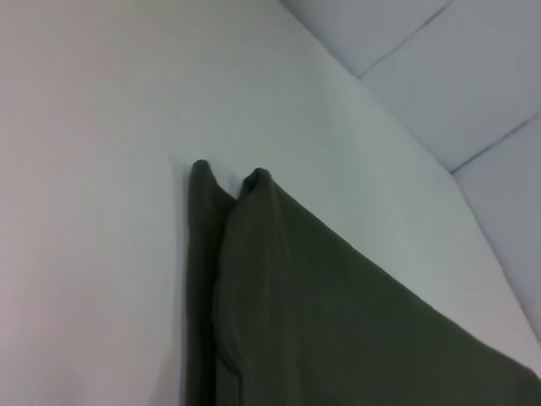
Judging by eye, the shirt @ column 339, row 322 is 39.2 cm from the camera.
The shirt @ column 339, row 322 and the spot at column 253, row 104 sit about 25.0 cm from each other.
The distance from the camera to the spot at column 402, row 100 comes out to 110.1 cm.
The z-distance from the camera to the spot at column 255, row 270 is 32.0 cm.
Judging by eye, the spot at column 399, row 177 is 85.4 cm from the camera.
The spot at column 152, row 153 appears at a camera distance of 34.1 cm.
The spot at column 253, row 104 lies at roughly 53.4 cm from the camera.
